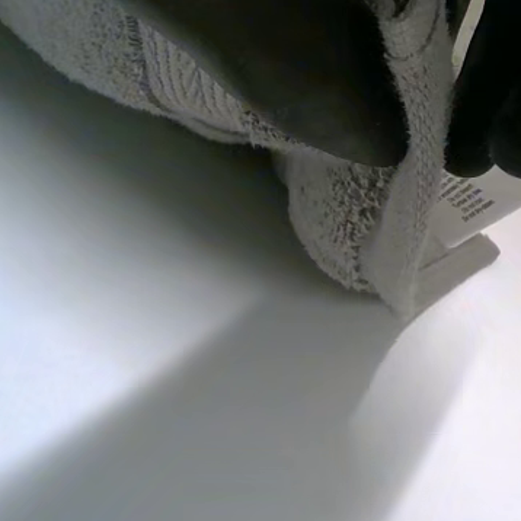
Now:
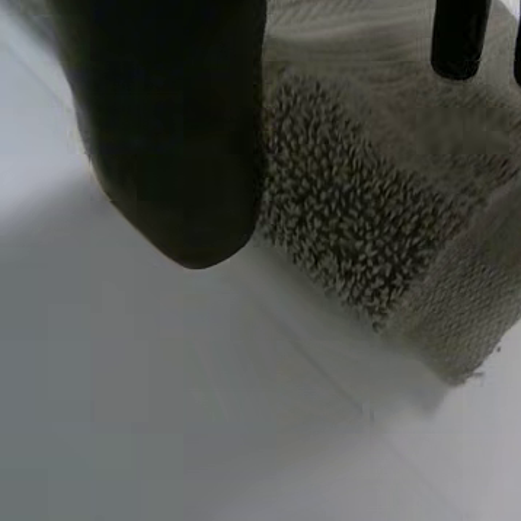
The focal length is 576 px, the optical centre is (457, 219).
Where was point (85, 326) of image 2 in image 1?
out of view
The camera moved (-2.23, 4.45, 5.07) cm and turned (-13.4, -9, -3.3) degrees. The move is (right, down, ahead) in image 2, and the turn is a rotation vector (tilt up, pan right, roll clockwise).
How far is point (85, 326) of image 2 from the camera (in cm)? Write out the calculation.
Same point in image 1: out of view, so can't triangulate
Estimated depth ≈ 11.3 cm
